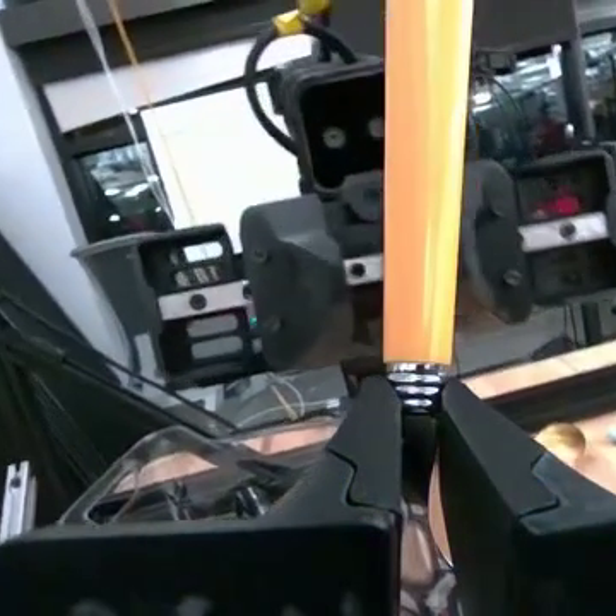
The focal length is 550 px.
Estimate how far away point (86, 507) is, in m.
0.444
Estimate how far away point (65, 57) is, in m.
2.949
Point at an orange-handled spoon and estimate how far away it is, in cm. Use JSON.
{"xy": [428, 171], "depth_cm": 10.5}
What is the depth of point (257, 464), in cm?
57.5
